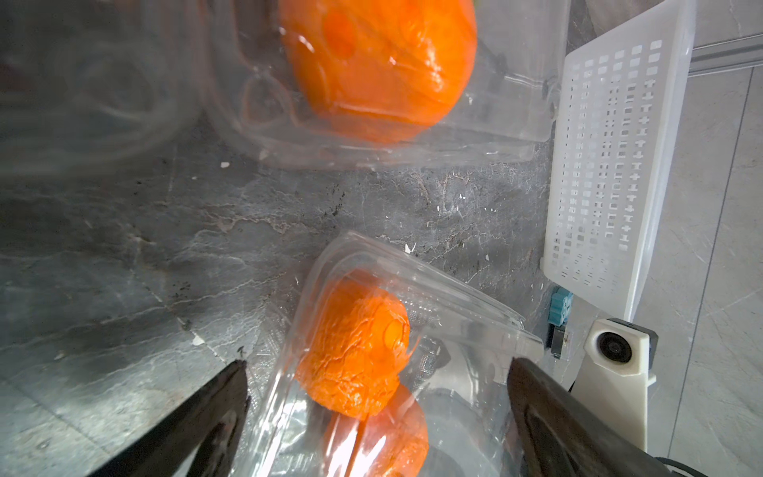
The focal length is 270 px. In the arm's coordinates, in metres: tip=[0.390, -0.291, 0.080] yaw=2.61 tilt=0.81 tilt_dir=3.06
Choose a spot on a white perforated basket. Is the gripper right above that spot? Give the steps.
White perforated basket: pixel (624, 80)
Spot straight below the gripper: (299, 318)
Error right in the picture ≈ 0.318 m
Error up in the picture ≈ 0.163 m
Picture right, in the arm's axes = (cos(yaw), sin(yaw)) = (cos(2.61), sin(2.61)) = (-0.862, 0.507)
Picture up, in the arm's axes = (-sin(yaw), cos(yaw)) = (-0.507, -0.862)
Move = error right * picture right + error up * picture up = 0.318 * (-0.862, 0.507) + 0.163 * (-0.507, -0.862) = (-0.357, 0.021) m
Target = tip + move = (0.390, -0.291) + (-0.357, 0.021) = (0.033, -0.270) m
Distance to move = sqrt((-0.357)^2 + 0.021^2) = 0.358 m
Lined up (within 0.02 m)? 0.358 >= 0.02, so no
